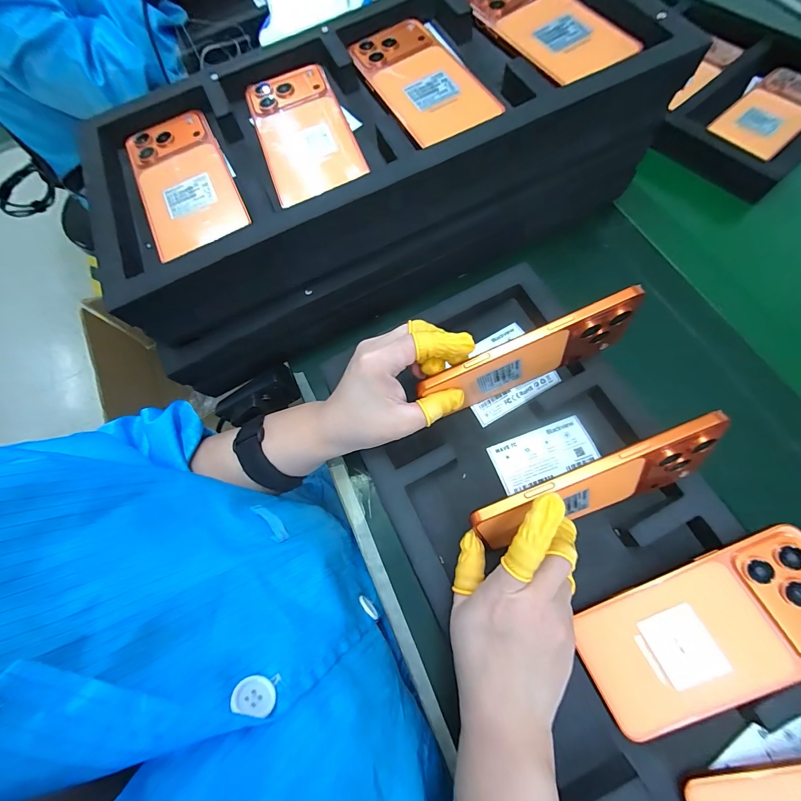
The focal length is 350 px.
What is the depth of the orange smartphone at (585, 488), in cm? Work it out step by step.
Edge pixels: (477, 533), (728, 427)
True size across the line of sight ≈ 18.4 cm
Size in the image = √((728 - 477)² + (533 - 427)²) = 272 px
Distance = focal length × true size / size in the image = 350 × 18.4 / 272 = 23.7 cm
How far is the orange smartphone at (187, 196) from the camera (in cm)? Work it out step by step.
Edge pixels: (158, 124), (207, 245)
True size across the line of sight ≈ 11.1 cm
Size in the image = √((207 - 158)² + (245 - 124)²) = 131 px
Distance = focal length × true size / size in the image = 350 × 11.1 / 131 = 29.7 cm
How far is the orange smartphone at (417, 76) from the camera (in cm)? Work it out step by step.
Edge pixels: (384, 29), (467, 130)
True size across the line of sight ≈ 11.3 cm
Size in the image = √((467 - 384)² + (130 - 29)²) = 131 px
Distance = focal length × true size / size in the image = 350 × 11.3 / 131 = 30.2 cm
